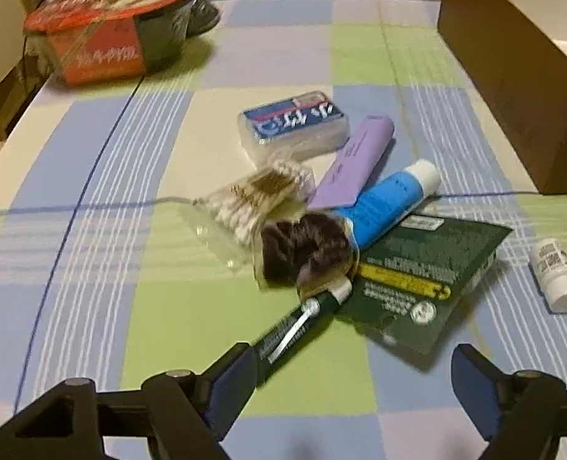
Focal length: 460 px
[INFO] farther target (point (200, 18), point (90, 266)): point (200, 18)
[INFO] depth reading for point (48, 233) (centimetres): 34.0
[INFO] 3D distance between point (200, 18) and point (61, 250) (centimetres): 37.7
